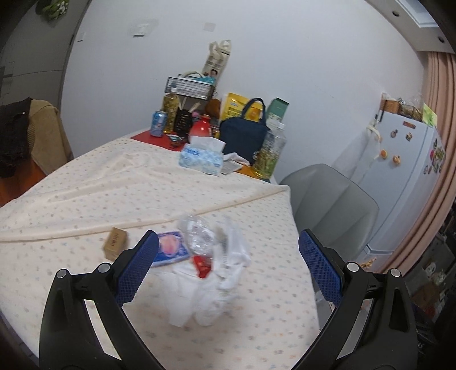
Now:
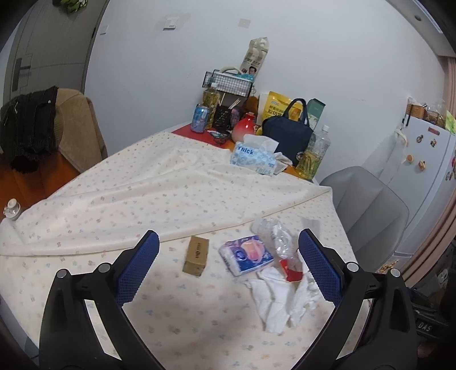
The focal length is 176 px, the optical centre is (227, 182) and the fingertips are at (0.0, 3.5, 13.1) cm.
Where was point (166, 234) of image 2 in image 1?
[97, 226]
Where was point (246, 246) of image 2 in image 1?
[164, 240]
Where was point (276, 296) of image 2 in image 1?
[182, 291]
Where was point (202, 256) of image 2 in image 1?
[117, 244]
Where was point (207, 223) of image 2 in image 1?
[134, 219]
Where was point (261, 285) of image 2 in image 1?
[171, 278]
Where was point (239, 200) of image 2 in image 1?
[175, 199]
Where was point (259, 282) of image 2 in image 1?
[170, 275]
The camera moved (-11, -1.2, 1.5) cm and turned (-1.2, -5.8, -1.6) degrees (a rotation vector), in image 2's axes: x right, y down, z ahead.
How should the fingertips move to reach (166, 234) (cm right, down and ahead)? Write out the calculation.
In image 1: (97, 226)
Lens distortion: too large to triangulate
Depth ≈ 24.1 cm
Right of the camera ≈ -9.1 cm
Down from the camera ≈ 7.8 cm
From the fingertips = (right, down, depth) - fingertips = (-9.1, 7.8, 24.1) - (0.0, 3.5, 13.1) = (-9.1, 4.3, 11.0) cm
Is that point where the fingertips would close? no
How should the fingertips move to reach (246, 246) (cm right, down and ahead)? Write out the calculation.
In image 1: (164, 240)
Lens distortion: too large to triangulate
Depth ≈ 26.0 cm
Right of the camera ≈ 3.0 cm
Down from the camera ≈ 10.0 cm
From the fingertips = (right, down, depth) - fingertips = (3.0, 10.0, 26.0) - (0.0, 3.5, 13.1) = (3.0, 6.5, 12.9) cm
Is that point where the fingertips would close? no
